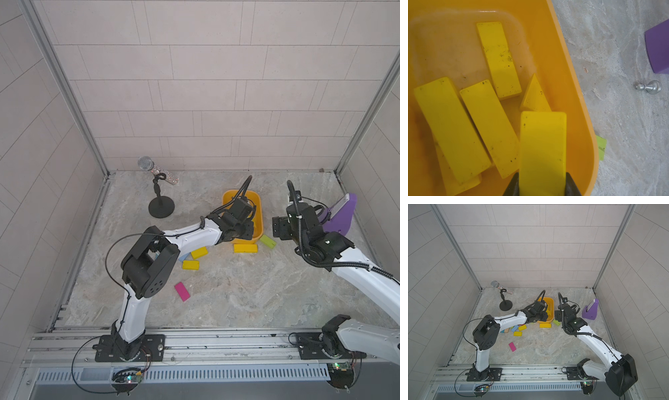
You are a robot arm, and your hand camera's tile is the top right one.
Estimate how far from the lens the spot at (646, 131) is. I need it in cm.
It's roughly 21.8 centimeters from the lens.
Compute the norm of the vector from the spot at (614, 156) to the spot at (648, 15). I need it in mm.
Straight line: 298 millimeters.
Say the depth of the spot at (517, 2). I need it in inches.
Somewhere near 6.5 inches.
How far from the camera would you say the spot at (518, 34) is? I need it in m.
Maybe 0.177 meters.
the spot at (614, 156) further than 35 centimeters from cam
no
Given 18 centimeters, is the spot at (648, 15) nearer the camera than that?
no
